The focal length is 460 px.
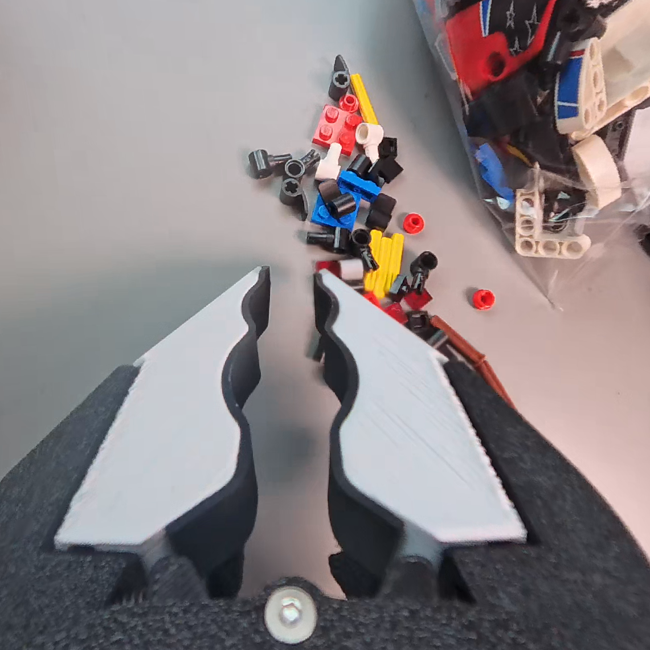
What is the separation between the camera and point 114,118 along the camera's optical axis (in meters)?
0.165

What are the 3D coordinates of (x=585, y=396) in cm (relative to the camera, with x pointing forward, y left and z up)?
(18.2, -9.8, -2.7)

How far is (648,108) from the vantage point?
6.16 inches

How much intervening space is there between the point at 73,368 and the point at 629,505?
204 millimetres

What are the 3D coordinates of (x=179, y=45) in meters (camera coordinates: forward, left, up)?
(0.175, 0.058, 0.110)

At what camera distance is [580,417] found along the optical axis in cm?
18.0

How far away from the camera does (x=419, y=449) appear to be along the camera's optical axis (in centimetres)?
7.8

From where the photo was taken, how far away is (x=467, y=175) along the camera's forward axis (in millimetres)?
189

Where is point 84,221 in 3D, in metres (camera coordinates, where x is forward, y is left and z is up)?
(0.157, 0.086, 0.037)

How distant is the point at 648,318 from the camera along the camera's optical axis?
193mm

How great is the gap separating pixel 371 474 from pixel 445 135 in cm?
16.0

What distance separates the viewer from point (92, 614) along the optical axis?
0.053m

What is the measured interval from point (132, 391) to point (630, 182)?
15.6 cm

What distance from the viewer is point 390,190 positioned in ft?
0.596

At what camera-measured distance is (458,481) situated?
0.073 metres
